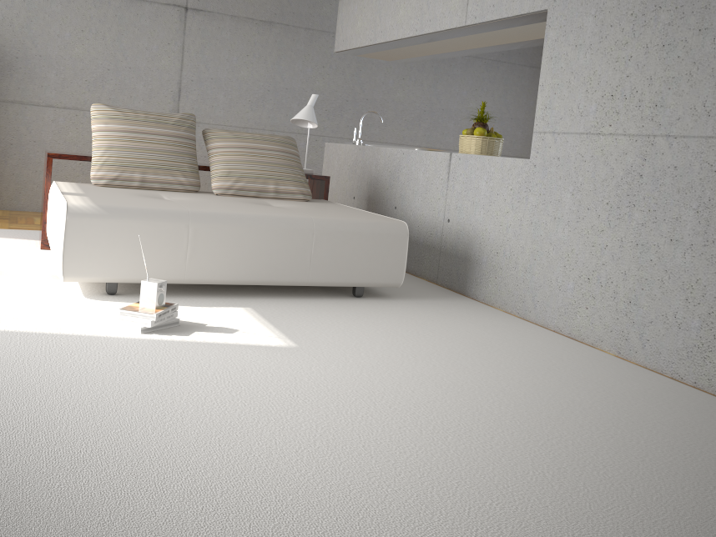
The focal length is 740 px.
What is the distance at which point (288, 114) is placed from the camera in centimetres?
846

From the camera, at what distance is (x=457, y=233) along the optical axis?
5.45m

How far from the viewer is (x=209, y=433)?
2.43m

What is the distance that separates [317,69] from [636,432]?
654 cm

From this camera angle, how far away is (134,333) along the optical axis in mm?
3466

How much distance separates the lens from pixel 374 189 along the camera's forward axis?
6.70m

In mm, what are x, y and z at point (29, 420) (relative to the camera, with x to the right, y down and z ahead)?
(-1042, 481, 2367)

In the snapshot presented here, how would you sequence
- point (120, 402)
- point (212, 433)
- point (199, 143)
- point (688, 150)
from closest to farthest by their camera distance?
point (212, 433) < point (120, 402) < point (688, 150) < point (199, 143)

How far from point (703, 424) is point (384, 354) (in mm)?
1383

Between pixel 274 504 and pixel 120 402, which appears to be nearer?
pixel 274 504

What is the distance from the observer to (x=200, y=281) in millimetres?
4320

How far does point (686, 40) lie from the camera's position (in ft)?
11.9

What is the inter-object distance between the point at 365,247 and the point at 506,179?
1070 millimetres

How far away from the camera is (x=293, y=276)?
4.55m

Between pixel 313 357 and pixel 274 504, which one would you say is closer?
pixel 274 504

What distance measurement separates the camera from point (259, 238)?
4.41 m

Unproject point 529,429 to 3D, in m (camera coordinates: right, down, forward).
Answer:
(0.63, 0.59, 2.78)

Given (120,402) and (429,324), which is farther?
(429,324)

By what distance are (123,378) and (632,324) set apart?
2585 mm

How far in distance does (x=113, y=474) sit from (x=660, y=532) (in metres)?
1.51

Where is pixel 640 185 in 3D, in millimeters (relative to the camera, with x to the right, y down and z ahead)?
(1487, -439, 3894)

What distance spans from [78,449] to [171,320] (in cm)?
148

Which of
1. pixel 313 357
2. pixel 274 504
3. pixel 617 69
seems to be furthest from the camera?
pixel 617 69
